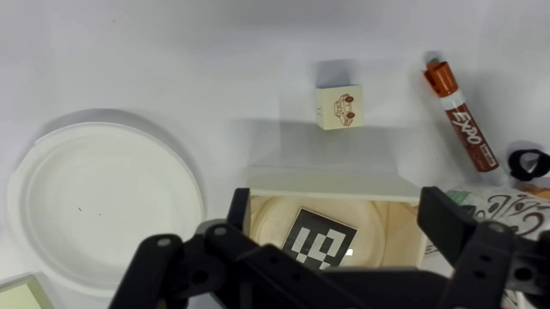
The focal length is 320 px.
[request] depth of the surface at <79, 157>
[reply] 248 millimeters
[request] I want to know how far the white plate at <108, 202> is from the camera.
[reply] 263 millimeters
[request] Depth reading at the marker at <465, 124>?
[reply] 248 millimeters
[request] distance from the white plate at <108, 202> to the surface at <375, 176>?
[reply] 222 millimeters
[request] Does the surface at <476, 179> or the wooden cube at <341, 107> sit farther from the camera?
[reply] The surface at <476, 179>
